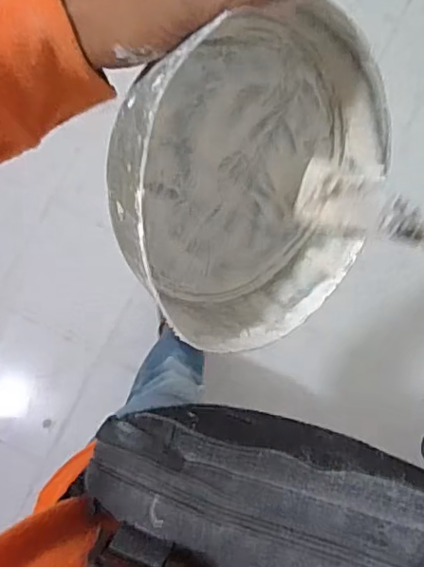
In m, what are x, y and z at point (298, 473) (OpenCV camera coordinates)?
(0.044, 0.096, 0.276)

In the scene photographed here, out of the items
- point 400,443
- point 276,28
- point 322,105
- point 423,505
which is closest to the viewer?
point 423,505

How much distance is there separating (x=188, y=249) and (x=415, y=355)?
4.005ft

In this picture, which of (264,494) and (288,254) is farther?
(288,254)

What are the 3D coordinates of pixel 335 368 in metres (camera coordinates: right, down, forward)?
(0.346, 0.241, 1.550)

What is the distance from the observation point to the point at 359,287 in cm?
149.9

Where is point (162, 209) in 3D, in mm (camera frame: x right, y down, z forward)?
(-27, -40, 314)

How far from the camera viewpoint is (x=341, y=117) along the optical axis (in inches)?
13.99

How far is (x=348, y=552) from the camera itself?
0.836 ft

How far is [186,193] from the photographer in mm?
319

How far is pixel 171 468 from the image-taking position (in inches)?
9.98

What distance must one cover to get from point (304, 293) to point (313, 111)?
0.362 feet

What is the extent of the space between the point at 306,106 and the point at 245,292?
0.118 m

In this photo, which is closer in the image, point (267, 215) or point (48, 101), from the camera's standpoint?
point (48, 101)

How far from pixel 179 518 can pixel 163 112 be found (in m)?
0.197

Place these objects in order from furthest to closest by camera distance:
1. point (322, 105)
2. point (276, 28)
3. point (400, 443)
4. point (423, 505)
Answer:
point (400, 443), point (322, 105), point (276, 28), point (423, 505)

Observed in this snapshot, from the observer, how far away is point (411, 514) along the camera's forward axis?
0.270 meters

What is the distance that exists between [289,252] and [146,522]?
206 millimetres

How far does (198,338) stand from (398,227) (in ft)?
0.440

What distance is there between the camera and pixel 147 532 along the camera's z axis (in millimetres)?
236

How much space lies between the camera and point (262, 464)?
27.4 centimetres

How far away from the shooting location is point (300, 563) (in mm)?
251

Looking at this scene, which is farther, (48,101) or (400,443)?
(400,443)
